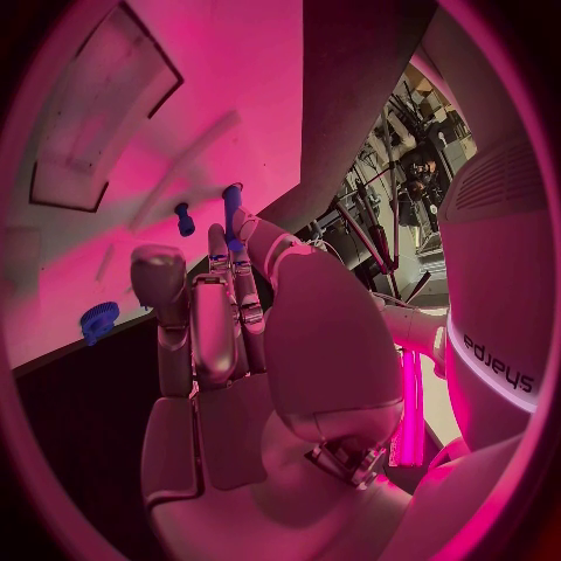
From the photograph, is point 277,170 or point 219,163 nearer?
point 219,163

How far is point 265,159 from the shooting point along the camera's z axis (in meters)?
0.134

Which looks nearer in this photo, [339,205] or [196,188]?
[196,188]

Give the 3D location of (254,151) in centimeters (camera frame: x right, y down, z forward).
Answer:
(-1.9, -8.8, 11.5)

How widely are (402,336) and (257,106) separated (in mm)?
500

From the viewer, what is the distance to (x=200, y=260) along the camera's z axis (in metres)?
0.248

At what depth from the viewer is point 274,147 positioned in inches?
4.97

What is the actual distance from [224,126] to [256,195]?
105mm

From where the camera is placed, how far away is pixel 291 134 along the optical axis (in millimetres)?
122

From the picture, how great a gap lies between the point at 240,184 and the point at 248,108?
66 millimetres

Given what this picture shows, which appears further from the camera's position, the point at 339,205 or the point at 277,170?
the point at 339,205

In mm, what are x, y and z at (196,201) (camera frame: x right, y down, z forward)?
(-69, -55, 120)

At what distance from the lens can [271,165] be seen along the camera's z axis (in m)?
0.148

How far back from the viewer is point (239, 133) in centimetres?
9.0

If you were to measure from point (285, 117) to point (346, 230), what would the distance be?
1396 mm

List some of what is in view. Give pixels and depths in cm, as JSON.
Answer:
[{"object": "short blue peg", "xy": [182, 219], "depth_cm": 10.7}]

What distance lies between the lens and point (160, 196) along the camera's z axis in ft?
0.284

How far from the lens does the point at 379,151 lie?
171.1 centimetres
